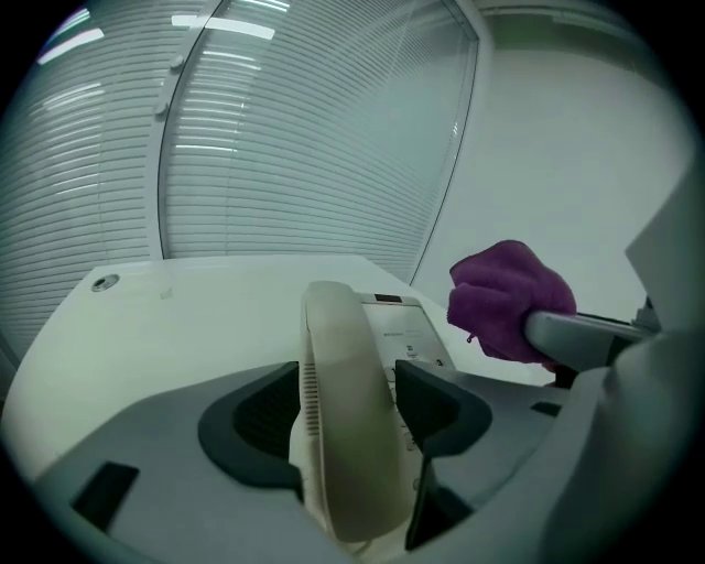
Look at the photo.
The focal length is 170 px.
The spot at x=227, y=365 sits 14.6 centimeters from the camera.
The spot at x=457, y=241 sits 79.9 centimeters from the camera.
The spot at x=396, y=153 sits 51.5 centimeters from the camera.
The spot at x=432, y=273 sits 93.9 centimeters from the camera.
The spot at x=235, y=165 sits 29.0 centimeters from the camera.
